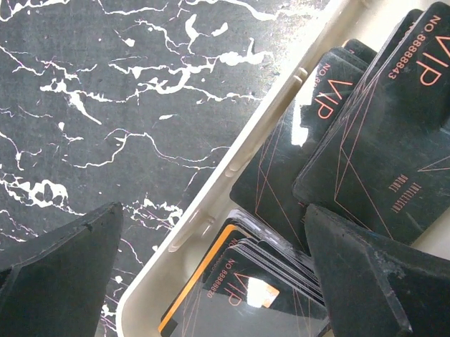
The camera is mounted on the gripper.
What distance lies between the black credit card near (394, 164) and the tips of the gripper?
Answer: About 0.082 m.
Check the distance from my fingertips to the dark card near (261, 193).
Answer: About 0.027 m.
